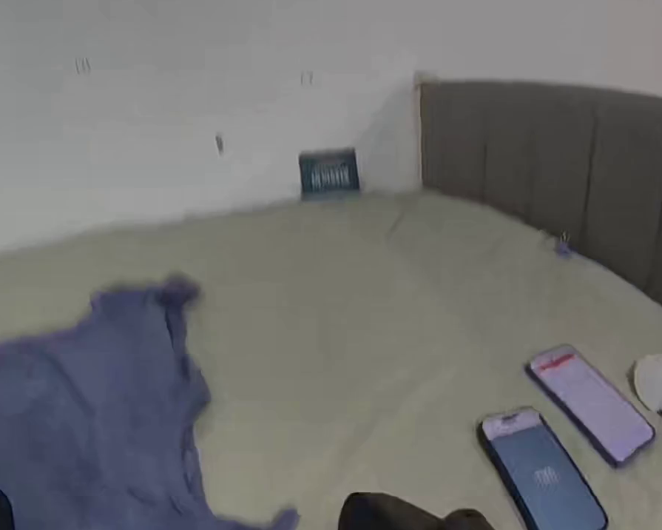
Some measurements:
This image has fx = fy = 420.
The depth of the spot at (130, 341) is 0.458 m.
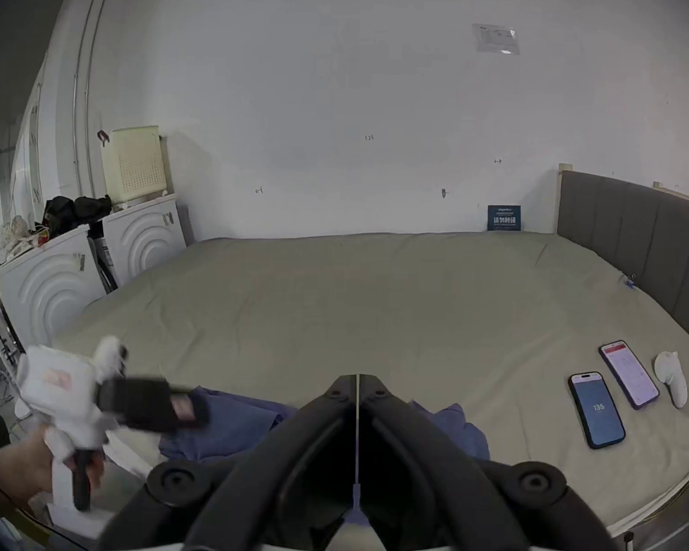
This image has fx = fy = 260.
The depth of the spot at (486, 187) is 1.047 m.
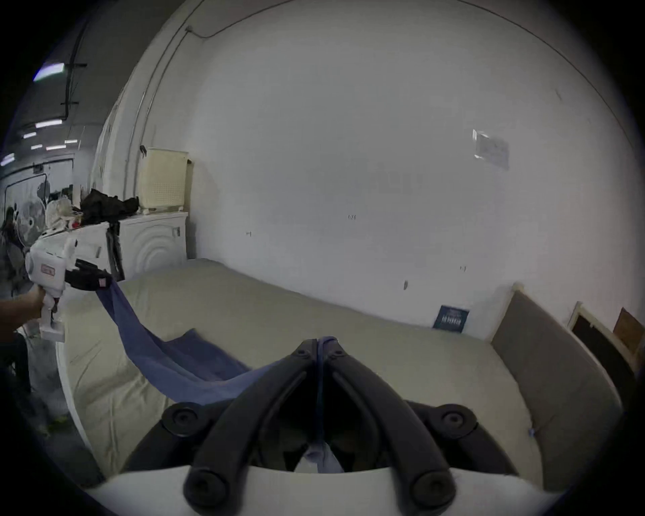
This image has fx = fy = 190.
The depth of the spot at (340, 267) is 0.996 m.
